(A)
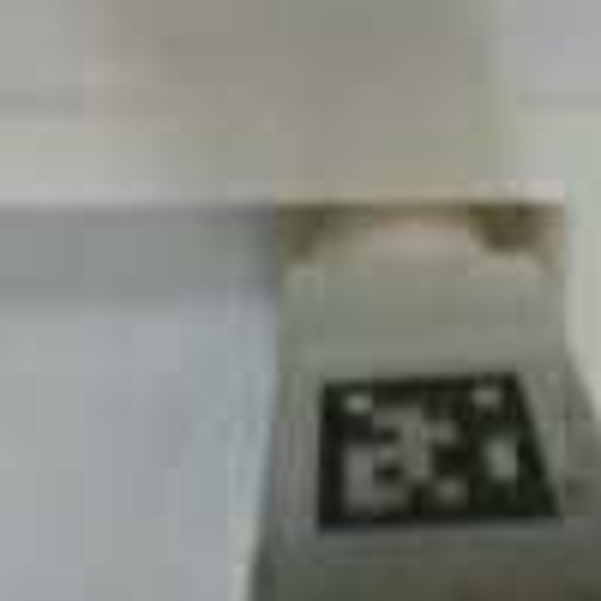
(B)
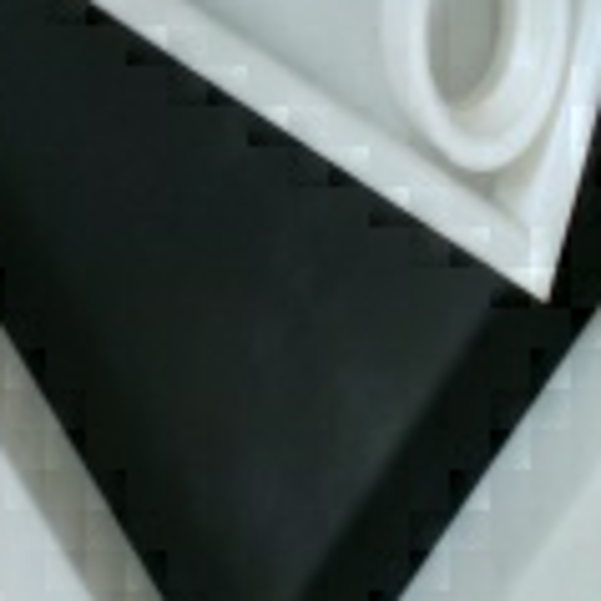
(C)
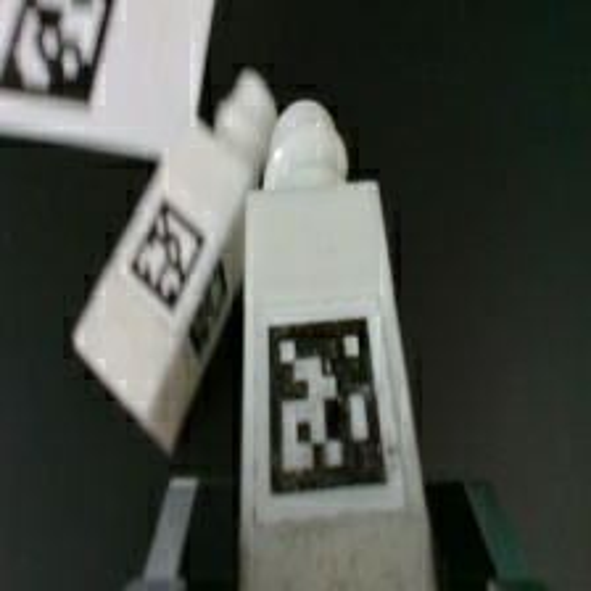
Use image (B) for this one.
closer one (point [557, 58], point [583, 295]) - Point [557, 58].
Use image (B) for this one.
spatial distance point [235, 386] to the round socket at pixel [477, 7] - 7.6 cm.
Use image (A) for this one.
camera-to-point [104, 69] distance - 11.4 cm.
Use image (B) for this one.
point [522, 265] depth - 17.0 cm.
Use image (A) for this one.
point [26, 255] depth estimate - 14.4 cm.
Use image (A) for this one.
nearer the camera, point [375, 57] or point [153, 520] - Point [375, 57].
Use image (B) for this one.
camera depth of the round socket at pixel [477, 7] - 18.7 cm.
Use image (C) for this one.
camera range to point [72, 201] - 17.7 cm.
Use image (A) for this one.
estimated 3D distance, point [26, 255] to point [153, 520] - 2.9 cm.
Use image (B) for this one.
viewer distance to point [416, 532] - 20.5 cm.
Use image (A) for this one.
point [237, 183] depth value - 11.5 cm.
